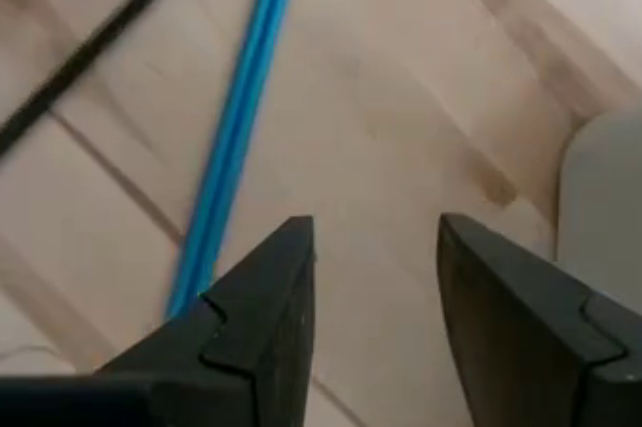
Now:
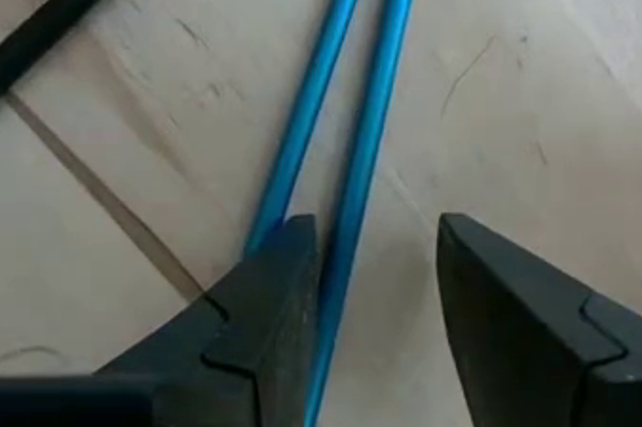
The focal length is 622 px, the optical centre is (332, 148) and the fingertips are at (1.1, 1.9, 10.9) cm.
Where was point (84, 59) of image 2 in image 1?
[93, 88]
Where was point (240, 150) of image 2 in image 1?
[191, 141]
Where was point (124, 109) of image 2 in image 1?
[120, 118]
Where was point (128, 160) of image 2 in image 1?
[123, 147]
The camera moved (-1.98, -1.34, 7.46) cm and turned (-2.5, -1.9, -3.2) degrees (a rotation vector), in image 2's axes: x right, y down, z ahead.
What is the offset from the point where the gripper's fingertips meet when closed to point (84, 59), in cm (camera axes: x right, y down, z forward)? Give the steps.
Same point in image 1: (93, 88)
Lens distortion: small
Corrected for the turn = (93, 88) rotated by (2.5, 1.9, 3.2) degrees = (120, 49)
Shift in x = 120 - 84 = 36 px
Pixels from centre = 120 - 332 = -212 px
Depth = (focal length * move right - pixels from centre * move ahead) / shift = (622 * (-1.98) - (-212) * 7.46) / 36 = (-1231.56 - (-1581.52)) / 36 = 349.96 / 36 = 9.7 cm
Right of the camera = (x - centre x) * depth / focal length = (84 - 332) * 9.7 / 622 = -3.9 cm
Down from the camera = (y - centre y) * depth / focal length = (59 - 148) * 9.7 / 622 = -1.4 cm
From the fingertips = (right, down, depth) - fingertips = (-3.9, -1.4, 9.7) - (1.1, 1.9, 10.9) = (-5.0, -3.3, -1.2) cm
Would the fingertips close on that exact spot? no
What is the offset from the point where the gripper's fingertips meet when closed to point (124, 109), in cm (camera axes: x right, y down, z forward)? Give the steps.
Same point in image 1: (120, 118)
Lens distortion: small
Corrected for the turn = (120, 118) rotated by (2.5, 1.9, 3.2) degrees = (145, 80)
Shift in y = 80 - 109 = -29 px
Pixels from centre = 80 - 148 = -68 px
Depth = (focal length * move down - pixels from centre * move ahead) / shift = (622 * (-1.34) - (-68) * 7.46) / (-29) = (-833.48 - (-507.28)) / (-29) = -326.2 / (-29) = 11.2 cm
Right of the camera = (x - centre x) * depth / focal length = (124 - 332) * 11.2 / 622 = -3.7 cm
Down from the camera = (y - centre y) * depth / focal length = (109 - 148) * 11.2 / 622 = -0.7 cm
From the fingertips = (right, down, depth) - fingertips = (-3.7, -0.7, 11.2) - (1.1, 1.9, 10.9) = (-4.8, -2.6, 0.3) cm
Would the fingertips close on that exact spot? no
